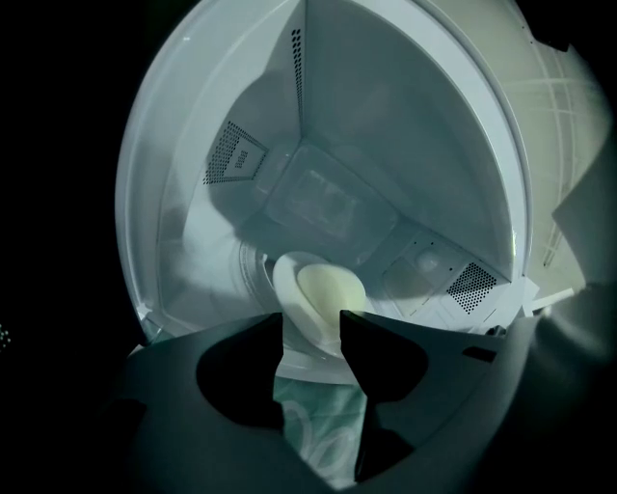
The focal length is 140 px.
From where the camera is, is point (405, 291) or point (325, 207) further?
point (325, 207)

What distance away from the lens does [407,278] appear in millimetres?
216

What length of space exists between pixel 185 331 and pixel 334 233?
0.953 feet

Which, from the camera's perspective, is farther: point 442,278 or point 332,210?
point 332,210

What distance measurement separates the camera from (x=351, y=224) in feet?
0.99

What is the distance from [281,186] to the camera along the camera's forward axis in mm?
262

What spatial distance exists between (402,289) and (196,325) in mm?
286

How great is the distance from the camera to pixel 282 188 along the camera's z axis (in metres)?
0.27

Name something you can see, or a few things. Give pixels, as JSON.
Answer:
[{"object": "white plate", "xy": [306, 307]}]

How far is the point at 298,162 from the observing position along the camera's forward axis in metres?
0.25

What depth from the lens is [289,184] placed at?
0.865 feet

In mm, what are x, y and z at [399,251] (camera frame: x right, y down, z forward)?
(173, 14, 255)

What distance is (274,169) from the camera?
9.09 inches

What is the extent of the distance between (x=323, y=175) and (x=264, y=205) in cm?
12.5

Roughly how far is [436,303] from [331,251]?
221 millimetres

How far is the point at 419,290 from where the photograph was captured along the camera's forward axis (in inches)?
7.35

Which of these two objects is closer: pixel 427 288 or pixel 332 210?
pixel 427 288

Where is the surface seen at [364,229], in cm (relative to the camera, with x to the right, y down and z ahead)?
(12.0, -3.3, 30.5)
